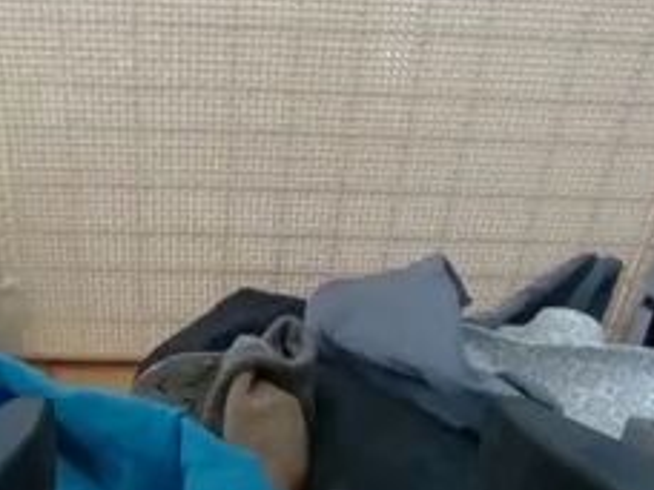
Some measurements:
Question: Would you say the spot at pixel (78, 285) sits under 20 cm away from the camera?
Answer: no

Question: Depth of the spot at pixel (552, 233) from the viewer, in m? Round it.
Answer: The spot at pixel (552, 233) lies at roughly 0.46 m from the camera.

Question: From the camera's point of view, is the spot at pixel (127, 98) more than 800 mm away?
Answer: no

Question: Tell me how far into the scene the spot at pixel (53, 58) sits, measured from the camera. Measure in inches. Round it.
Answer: The camera sees the spot at pixel (53, 58) at a depth of 15 in.

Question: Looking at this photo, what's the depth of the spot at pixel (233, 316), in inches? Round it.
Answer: The camera is separated from the spot at pixel (233, 316) by 15 in.

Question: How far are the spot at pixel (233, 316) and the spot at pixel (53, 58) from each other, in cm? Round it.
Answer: The spot at pixel (53, 58) lies at a distance from the spot at pixel (233, 316) of about 14 cm.

